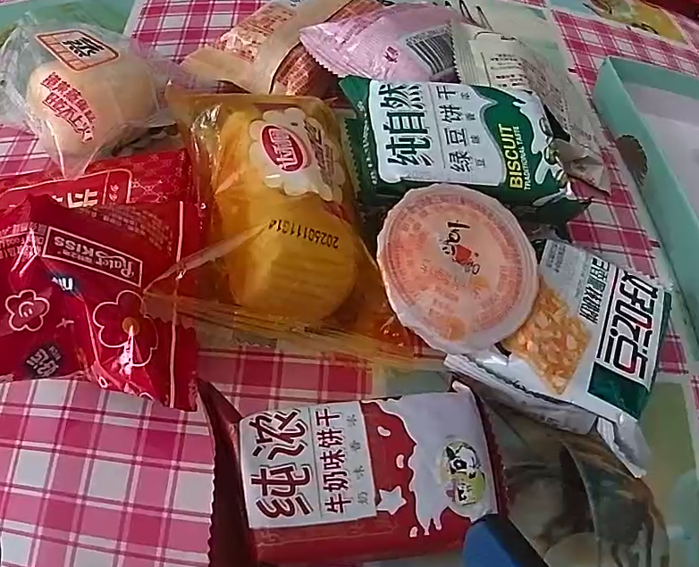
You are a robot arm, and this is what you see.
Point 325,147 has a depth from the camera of 16.7 cm.
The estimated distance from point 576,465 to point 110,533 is 14.3 cm.
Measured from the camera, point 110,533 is 13.2 cm away.
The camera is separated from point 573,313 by 15.7 cm.
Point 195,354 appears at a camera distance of 14.2 cm.
